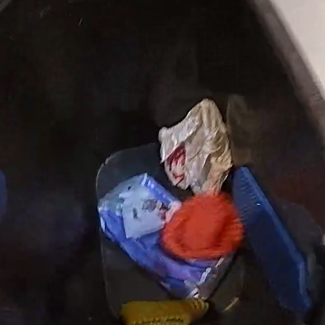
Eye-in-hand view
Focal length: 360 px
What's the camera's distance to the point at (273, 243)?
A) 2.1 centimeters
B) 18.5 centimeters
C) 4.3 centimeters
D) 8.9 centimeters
D) 8.9 centimeters
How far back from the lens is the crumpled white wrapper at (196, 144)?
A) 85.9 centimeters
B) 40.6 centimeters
B) 40.6 centimeters
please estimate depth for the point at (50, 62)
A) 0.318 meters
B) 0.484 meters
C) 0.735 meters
A) 0.318 meters
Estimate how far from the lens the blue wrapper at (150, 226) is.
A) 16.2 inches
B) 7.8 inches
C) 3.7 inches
A) 16.2 inches
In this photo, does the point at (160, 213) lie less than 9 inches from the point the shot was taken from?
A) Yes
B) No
B) No
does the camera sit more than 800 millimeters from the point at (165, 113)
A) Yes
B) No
B) No
